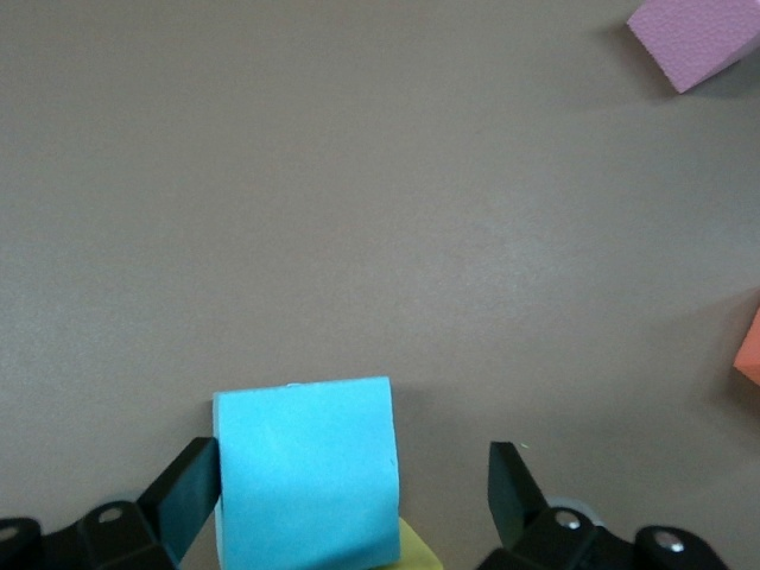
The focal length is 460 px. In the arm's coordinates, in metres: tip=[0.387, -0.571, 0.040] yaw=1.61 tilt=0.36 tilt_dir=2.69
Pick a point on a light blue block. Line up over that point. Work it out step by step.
Light blue block: at (310, 462)
Going straight down, the gripper lands at: (354, 464)
Error right in the picture ≈ -0.016 m
Error up in the picture ≈ 0.003 m
Picture right, in the arm's axes = (cos(yaw), sin(yaw)) = (cos(1.61), sin(1.61)) = (-0.039, 0.999)
Picture up, in the arm's axes = (-sin(yaw), cos(yaw)) = (-0.999, -0.039)
Move = error right × picture right + error up × picture up = -0.016 × (-0.039, 0.999) + 0.003 × (-0.999, -0.039) = (-0.002, -0.016) m
Goal = tip + move = (0.387, -0.571) + (-0.002, -0.016) = (0.385, -0.587) m
Distance to move = √((-0.002)² + (-0.016)²) = 0.016 m
Lined up already (within 0.02 m)? 0.016 < 0.02, so yes
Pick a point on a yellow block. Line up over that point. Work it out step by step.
Yellow block: at (418, 552)
Going straight down, the gripper lands at: (354, 464)
Error right in the picture ≈ 0.024 m
Error up in the picture ≈ -0.033 m
Picture right, in the arm's axes = (cos(yaw), sin(yaw)) = (cos(1.61), sin(1.61)) = (-0.039, 0.999)
Picture up, in the arm's axes = (-sin(yaw), cos(yaw)) = (-0.999, -0.039)
Move = error right × picture right + error up × picture up = 0.024 × (-0.039, 0.999) + (-0.033) × (-0.999, -0.039) = (0.032, 0.025) m
Goal = tip + move = (0.387, -0.571) + (0.032, 0.025) = (0.419, -0.546) m
Distance to move = √(0.032² + 0.025²) = 0.041 m
Lined up already (within 0.02 m)? 0.041 ≥ 0.02, so no
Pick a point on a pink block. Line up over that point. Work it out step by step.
Pink block: at (695, 38)
Going straight down, the gripper lands at: (354, 464)
Error right in the picture ≈ 0.204 m
Error up in the picture ≈ 0.223 m
Picture right, in the arm's axes = (cos(yaw), sin(yaw)) = (cos(1.61), sin(1.61)) = (-0.039, 0.999)
Picture up, in the arm's axes = (-sin(yaw), cos(yaw)) = (-0.999, -0.039)
Move = error right × picture right + error up × picture up = 0.204 × (-0.039, 0.999) + 0.223 × (-0.999, -0.039) = (-0.231, 0.195) m
Goal = tip + move = (0.387, -0.571) + (-0.231, 0.195) = (0.156, -0.376) m
Distance to move = √((-0.231)² + 0.195²) = 0.302 m
Lined up already (within 0.02 m)? 0.302 ≥ 0.02, so no
